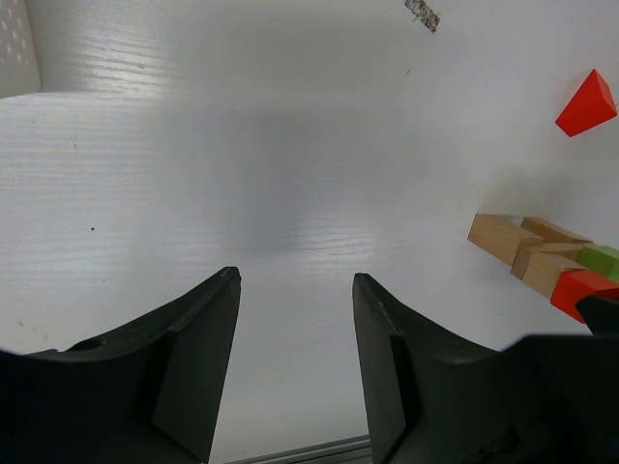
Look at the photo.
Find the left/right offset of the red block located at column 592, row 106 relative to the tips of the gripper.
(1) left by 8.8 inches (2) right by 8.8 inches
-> 2
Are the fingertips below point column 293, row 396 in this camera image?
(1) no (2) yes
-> 1
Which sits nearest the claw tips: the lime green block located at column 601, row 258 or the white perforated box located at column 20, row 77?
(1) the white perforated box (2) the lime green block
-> 1
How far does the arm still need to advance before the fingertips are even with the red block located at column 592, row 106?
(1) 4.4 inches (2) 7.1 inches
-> 2
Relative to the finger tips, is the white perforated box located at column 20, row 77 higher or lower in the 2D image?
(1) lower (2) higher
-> 2
